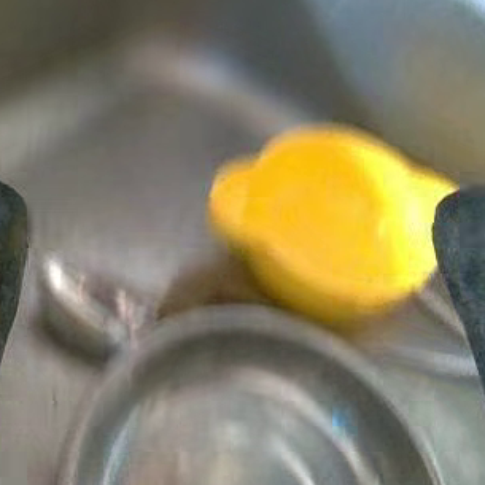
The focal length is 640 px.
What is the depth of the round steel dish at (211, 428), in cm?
27.8
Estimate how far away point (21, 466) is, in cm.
28.1
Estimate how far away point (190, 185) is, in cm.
38.4
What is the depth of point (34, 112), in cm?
37.9
